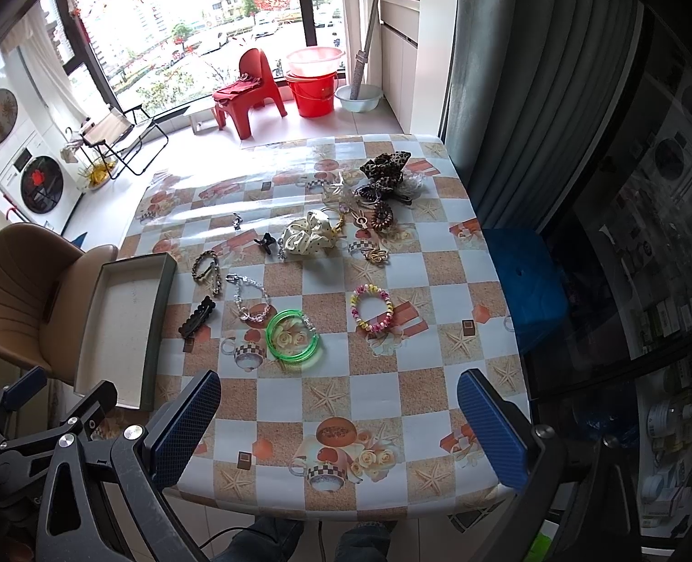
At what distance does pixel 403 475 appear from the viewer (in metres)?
0.293

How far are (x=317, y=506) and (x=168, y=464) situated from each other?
1.025 ft

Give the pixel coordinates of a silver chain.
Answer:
[249,298]

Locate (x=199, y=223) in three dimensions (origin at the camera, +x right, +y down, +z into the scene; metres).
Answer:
(-0.304, -0.122, 0.520)

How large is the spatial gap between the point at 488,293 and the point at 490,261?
6.5cm

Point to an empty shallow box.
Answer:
(121, 328)

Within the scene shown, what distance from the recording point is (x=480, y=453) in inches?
11.64

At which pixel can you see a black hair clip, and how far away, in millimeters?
(196,316), 415 millimeters

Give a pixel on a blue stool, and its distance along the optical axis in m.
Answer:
(526, 278), 0.573 m

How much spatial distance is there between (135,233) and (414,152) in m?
0.682

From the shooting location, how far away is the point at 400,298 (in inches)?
16.59

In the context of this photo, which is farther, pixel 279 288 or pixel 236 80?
pixel 236 80

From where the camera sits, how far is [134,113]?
1.501 meters

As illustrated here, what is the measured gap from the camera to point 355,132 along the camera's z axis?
156.1cm

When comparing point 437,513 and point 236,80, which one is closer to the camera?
point 437,513

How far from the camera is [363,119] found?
162.4cm

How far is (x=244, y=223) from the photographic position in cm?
51.0

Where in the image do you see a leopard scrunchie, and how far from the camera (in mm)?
(385, 166), 499 mm

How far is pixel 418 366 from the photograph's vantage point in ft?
1.213

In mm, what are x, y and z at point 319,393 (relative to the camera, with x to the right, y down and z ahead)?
(-35, 152, 358)

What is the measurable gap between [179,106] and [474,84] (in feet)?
7.880

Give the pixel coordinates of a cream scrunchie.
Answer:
(309, 239)

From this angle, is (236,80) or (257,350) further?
(236,80)
